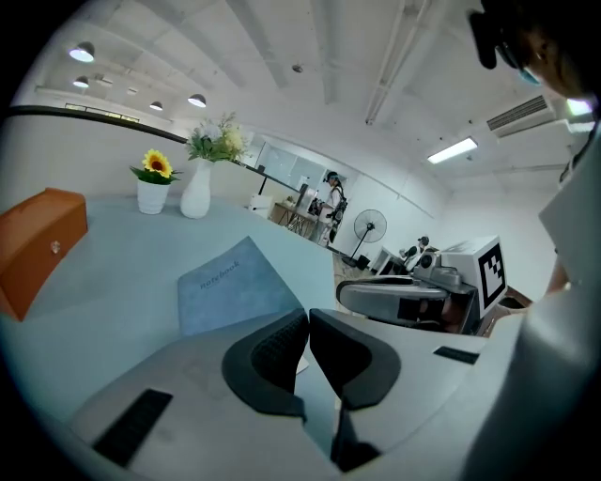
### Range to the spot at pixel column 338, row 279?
2.36 m.

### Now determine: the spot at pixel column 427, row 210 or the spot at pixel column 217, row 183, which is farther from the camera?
The spot at pixel column 427, row 210.

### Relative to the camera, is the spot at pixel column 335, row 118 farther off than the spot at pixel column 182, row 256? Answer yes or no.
Yes.

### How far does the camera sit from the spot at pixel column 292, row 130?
3.19 m.

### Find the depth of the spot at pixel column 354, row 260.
3.53 m.

